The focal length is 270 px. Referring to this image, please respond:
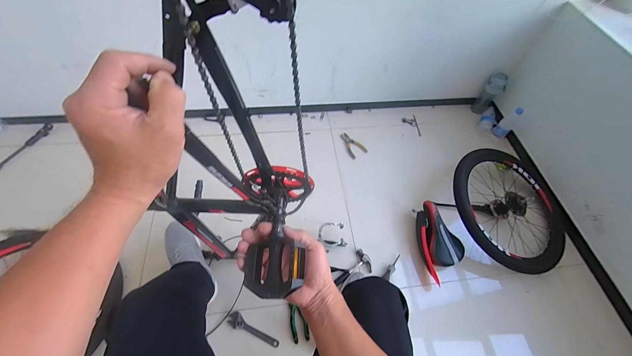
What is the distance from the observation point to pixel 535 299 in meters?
1.307

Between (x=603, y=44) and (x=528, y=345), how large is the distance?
4.714 feet

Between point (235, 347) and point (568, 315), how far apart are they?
4.264 feet

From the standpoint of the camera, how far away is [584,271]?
3.203 feet

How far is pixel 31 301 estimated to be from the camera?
187 mm

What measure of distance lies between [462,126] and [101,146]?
4.860ft

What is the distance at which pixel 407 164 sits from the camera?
1.238 meters

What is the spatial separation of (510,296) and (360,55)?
5.391 ft

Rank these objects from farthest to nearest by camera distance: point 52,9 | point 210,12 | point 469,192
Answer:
point 52,9
point 469,192
point 210,12

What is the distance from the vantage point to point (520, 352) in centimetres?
152.7

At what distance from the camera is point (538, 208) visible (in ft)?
3.531

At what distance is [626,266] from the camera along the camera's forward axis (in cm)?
87.6

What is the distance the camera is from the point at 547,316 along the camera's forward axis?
1.248 m

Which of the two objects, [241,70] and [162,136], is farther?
[241,70]

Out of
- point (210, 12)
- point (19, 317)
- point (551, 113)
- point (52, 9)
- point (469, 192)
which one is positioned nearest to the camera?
point (19, 317)

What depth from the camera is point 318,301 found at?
405 mm

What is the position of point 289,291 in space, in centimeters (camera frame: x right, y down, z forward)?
(-3.6, 15.4, 36.3)

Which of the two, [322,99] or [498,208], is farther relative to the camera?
[322,99]

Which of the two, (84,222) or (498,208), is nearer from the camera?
(84,222)

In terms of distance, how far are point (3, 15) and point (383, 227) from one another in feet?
7.682

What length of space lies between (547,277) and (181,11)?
4.813ft

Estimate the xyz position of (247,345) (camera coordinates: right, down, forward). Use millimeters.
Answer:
(-223, 548, 873)

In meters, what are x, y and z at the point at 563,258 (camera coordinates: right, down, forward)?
(0.941, 0.306, 1.014)
